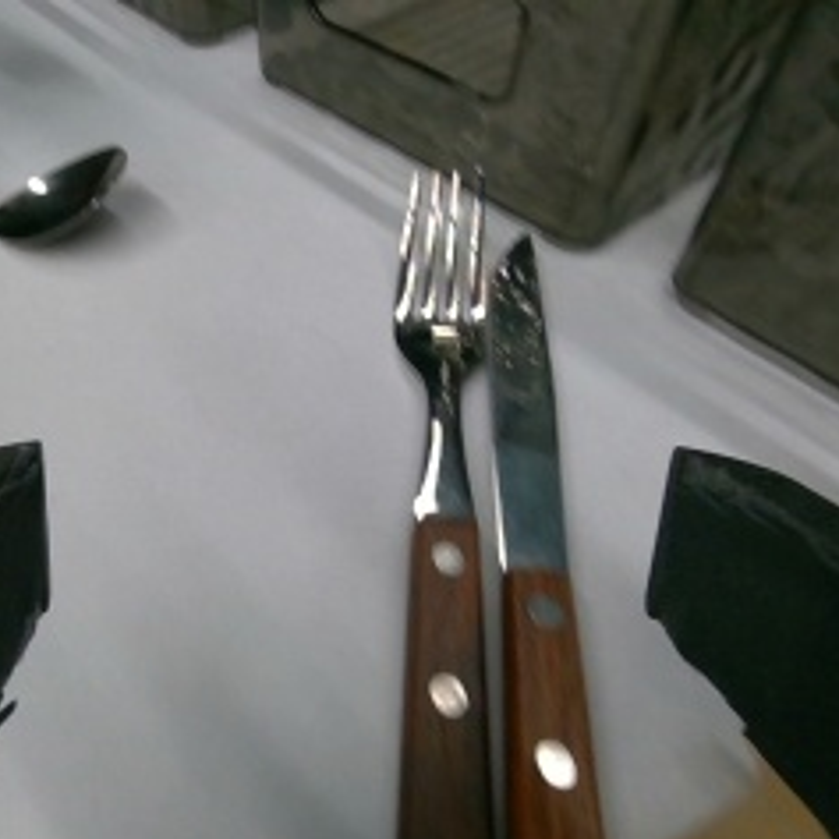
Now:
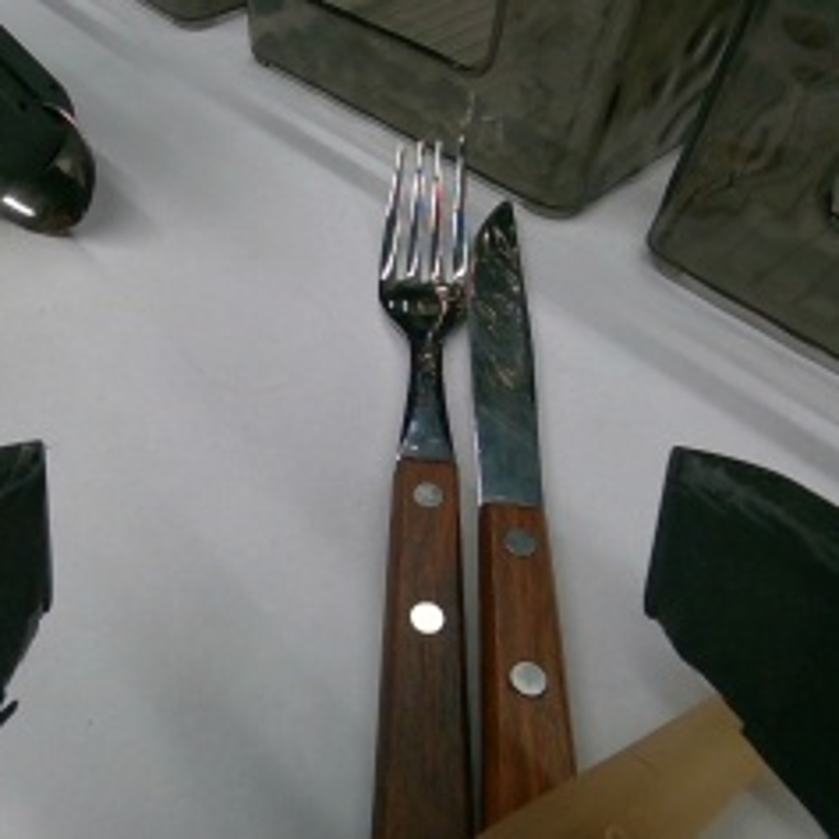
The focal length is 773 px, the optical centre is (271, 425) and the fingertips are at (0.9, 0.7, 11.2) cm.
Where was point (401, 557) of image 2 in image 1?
[421, 626]
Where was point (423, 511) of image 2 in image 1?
[442, 578]
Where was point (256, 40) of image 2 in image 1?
[266, 60]
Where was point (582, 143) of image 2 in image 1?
[605, 174]
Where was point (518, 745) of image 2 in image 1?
out of view
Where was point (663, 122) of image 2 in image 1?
[689, 150]
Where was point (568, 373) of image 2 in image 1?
[590, 418]
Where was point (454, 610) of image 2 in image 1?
[477, 682]
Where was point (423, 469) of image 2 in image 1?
[442, 529]
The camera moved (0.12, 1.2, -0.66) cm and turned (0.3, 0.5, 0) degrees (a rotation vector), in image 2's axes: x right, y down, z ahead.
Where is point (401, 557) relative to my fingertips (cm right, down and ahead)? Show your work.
In image 1: (421, 626)
Lens distortion: small
With the camera's turn undone = (421, 626) rotated by (-0.3, -0.5, 0) degrees = (414, 630)
Disparity in y = 630 − 557 = 73 px
Pixels from centre = 630 − 425 = 205 px
Depth = (focal length × move down − pixels from centre × move ahead) / disparity = (773 × 1.2 − 205 × (-0.66)) / 73 = (927.6 − (-135.3)) / 73 = 1062.9 / 73 = 14.6 cm
Right of the camera = (x − centre x) × depth / focal length = (401 − 271) × 14.6 / 773 = 2.5 cm
Down from the camera = (y − centre y) × depth / focal length = (557 − 425) × 14.6 / 773 = 2.5 cm
Offset = (right, down, depth) − fingertips = (2.5, 2.5, 14.6) − (0.9, 0.7, 11.2) = (1.6, 1.8, 3.4) cm
Between the fingers? no
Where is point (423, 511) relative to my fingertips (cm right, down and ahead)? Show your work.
In image 1: (442, 578)
Lens distortion: small
With the camera's turn undone = (442, 578) rotated by (-0.3, -0.5, 0) degrees = (435, 582)
Disparity in y = 582 − 511 = 71 px
Pixels from centre = 582 − 425 = 157 px
Depth = (focal length × move down − pixels from centre × move ahead) / disparity = (773 × 1.2 − 157 × (-0.66)) / 71 = (927.6 − (-103.62)) / 71 = 1031.22 / 71 = 14.5 cm
Right of the camera = (x − centre x) × depth / focal length = (423 − 271) × 14.5 / 773 = 2.9 cm
Down from the camera = (y − centre y) × depth / focal length = (511 − 425) × 14.5 / 773 = 1.6 cm
Offset = (right, down, depth) − fingertips = (2.9, 1.6, 14.5) − (0.9, 0.7, 11.2) = (2.0, 0.9, 3.3) cm
Between the fingers? no
